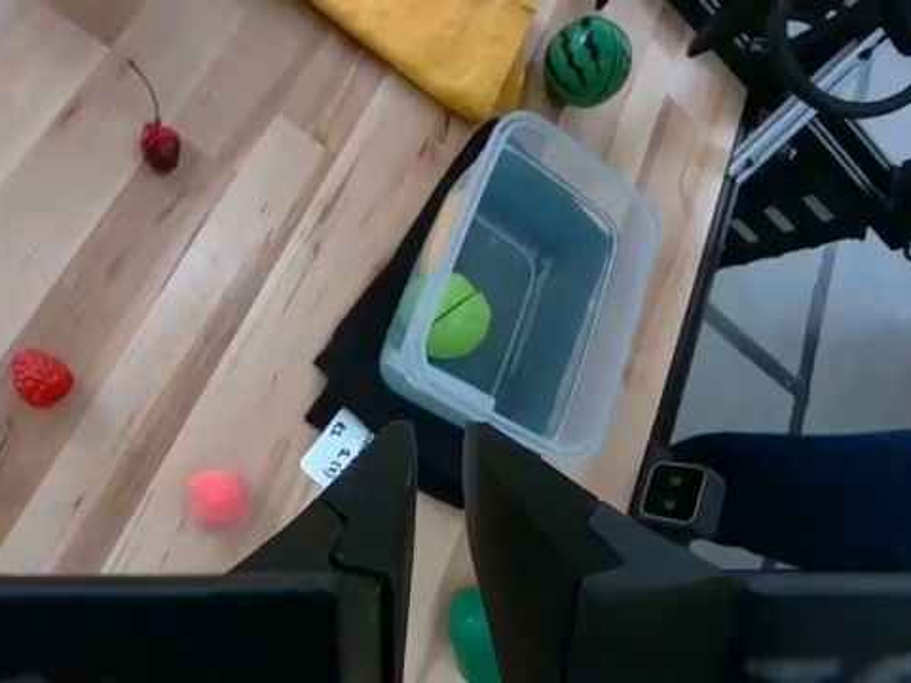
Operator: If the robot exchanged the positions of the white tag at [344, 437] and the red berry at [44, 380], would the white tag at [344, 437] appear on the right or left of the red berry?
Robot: left
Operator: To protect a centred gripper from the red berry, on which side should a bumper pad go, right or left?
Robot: left
